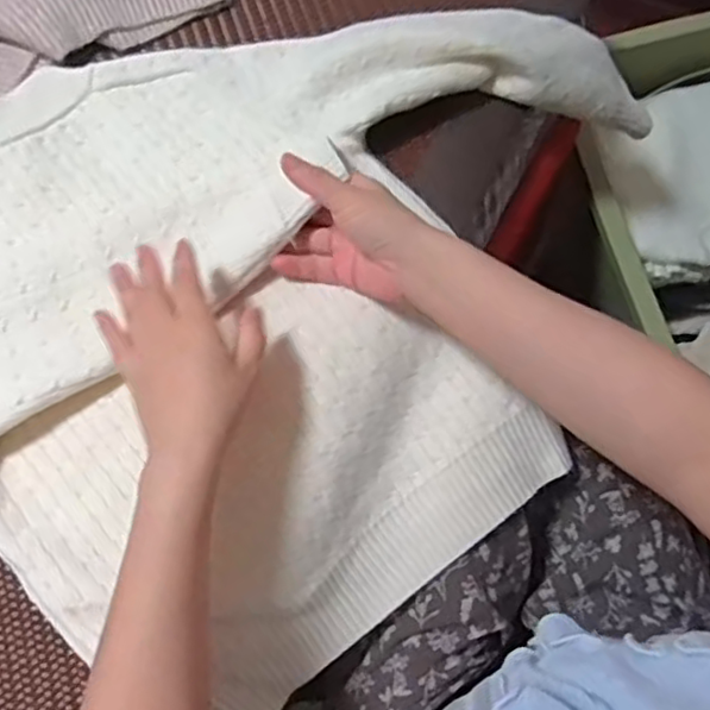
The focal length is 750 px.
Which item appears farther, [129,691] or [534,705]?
[129,691]

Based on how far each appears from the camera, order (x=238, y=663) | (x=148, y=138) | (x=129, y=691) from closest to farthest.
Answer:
(x=129, y=691)
(x=238, y=663)
(x=148, y=138)

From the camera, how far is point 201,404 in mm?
428

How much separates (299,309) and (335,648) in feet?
0.782

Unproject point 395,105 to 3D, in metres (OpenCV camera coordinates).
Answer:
(0.031, -0.185, 0.566)

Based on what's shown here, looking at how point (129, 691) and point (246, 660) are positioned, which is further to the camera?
point (246, 660)

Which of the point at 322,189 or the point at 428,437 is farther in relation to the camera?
the point at 428,437

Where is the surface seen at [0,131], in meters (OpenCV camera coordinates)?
(-0.261, -0.165, 0.577)

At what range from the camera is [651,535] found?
1.849ft

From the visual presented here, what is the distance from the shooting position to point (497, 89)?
1.989 feet

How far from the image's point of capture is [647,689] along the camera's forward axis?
0.972 ft

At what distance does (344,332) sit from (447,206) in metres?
0.145

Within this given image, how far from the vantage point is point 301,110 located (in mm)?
587

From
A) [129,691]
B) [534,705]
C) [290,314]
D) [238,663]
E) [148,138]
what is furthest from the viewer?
[148,138]

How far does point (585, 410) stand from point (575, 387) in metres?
0.016

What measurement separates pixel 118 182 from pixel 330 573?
12.84 inches

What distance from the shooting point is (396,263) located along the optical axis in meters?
0.486

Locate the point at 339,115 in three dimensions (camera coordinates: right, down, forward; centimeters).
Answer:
(-1.1, -17.9, 57.4)

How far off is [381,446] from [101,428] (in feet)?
0.624

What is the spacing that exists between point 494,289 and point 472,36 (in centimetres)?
23.4

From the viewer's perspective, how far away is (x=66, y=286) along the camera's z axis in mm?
534

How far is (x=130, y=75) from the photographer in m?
0.605

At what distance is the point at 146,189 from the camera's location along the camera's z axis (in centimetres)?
57.1
